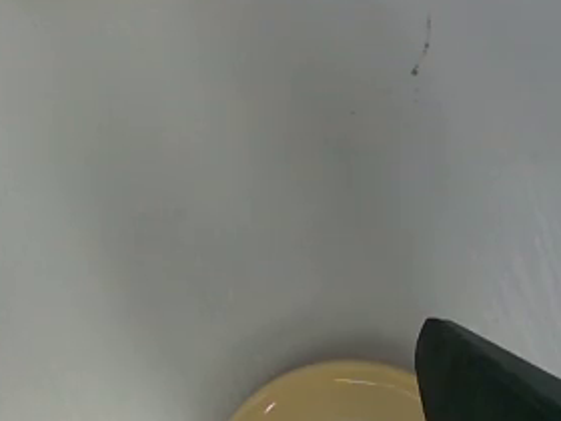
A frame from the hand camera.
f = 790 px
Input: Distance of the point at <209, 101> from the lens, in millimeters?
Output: 316mm.
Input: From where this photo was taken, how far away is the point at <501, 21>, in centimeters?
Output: 31.0cm.
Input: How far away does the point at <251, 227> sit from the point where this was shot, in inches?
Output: 12.4in.
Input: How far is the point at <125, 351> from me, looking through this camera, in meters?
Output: 0.315m.
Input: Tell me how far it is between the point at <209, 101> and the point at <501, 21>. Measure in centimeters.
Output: 11.6cm.
